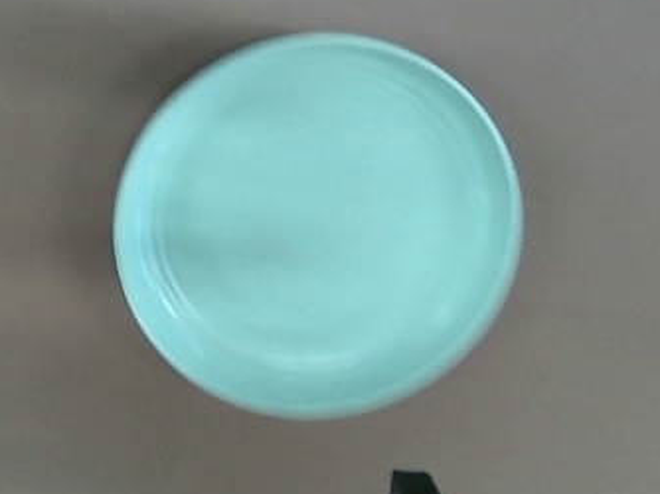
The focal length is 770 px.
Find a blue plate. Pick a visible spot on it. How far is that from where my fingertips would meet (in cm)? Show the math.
Where the fingertips would meet: at (174, 488), depth ≈ 16.4 cm
Blue plate: at (319, 212), depth ≈ 39.2 cm
Ahead = object depth - fingertip depth = 39.2 - 16.4 = 22.8 cm
Right of the fingertips ≈ 5.9 cm
Down from the fingertips ≈ -5.9 cm
Distance = √(ahead² + right² + down²) = √(22.8² + 5.9² + (-5.9)²) = 24.3 cm
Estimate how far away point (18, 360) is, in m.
0.424
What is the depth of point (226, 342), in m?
0.408
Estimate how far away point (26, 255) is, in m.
0.404
